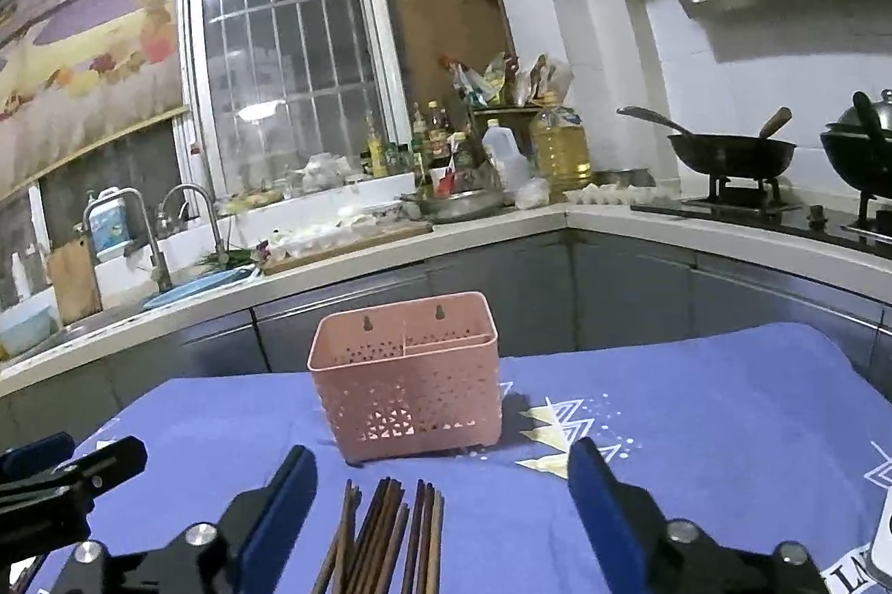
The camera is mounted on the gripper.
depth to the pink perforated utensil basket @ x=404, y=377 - 35 cm
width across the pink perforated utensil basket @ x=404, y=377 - 15 cm
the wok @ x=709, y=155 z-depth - 64 cm
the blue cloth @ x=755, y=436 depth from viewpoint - 30 cm
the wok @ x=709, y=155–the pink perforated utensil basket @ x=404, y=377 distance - 74 cm
